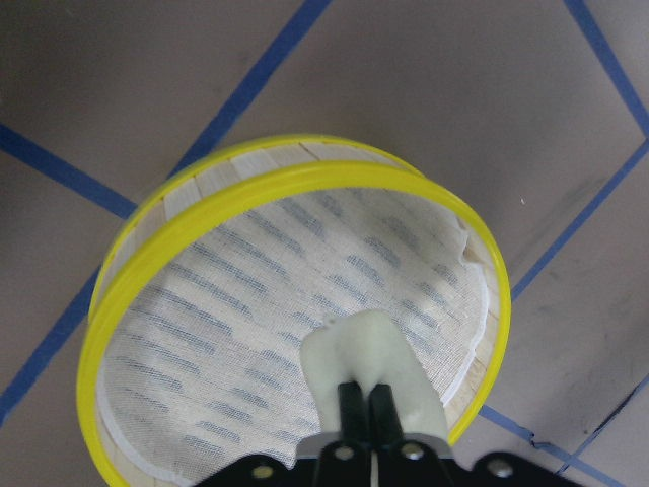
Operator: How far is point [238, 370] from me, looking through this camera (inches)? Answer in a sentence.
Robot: From the viewpoint of this photo, point [238, 370] is 10.0 in away.
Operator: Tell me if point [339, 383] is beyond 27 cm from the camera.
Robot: no
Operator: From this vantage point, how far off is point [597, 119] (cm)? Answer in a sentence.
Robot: From the lens, point [597, 119] is about 30.5 cm away.
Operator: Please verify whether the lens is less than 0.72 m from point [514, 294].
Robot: yes
